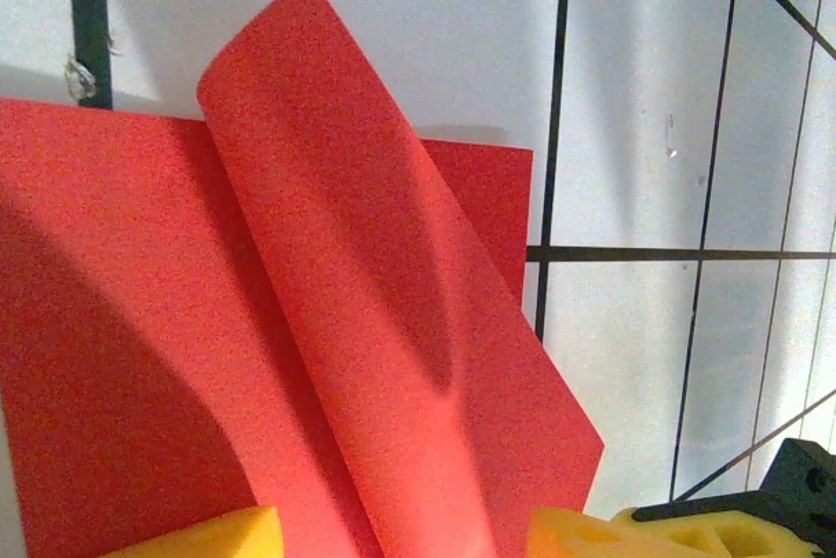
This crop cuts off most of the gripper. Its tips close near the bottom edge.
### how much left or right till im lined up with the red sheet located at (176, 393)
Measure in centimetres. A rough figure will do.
About 3 centimetres to the left, I think.

